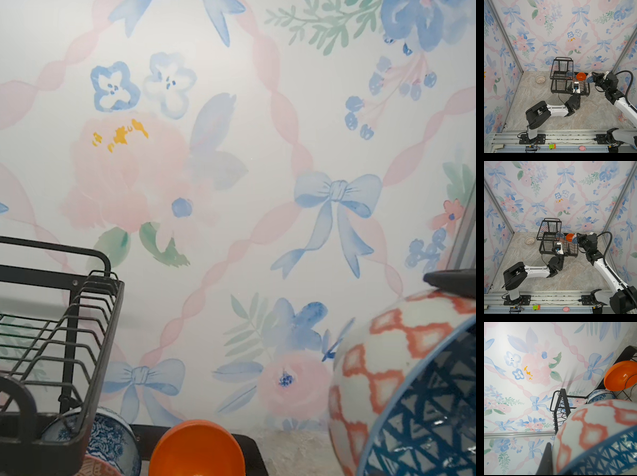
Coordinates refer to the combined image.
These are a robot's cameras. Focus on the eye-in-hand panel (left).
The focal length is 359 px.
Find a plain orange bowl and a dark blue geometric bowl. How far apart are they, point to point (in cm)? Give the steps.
Plain orange bowl: at (196, 470), depth ≈ 43.6 cm
Dark blue geometric bowl: at (442, 418), depth ≈ 19.6 cm
Difference across the image ≈ 19.2 cm
Depth difference = 43.6 − 19.6 = 24.0 cm
Distance = √(difference across the image² + depth difference²) = √(19.2² + 24.0²) = 30.7 cm
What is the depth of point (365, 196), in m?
0.562
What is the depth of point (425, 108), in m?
0.539
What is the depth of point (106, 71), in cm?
45.9
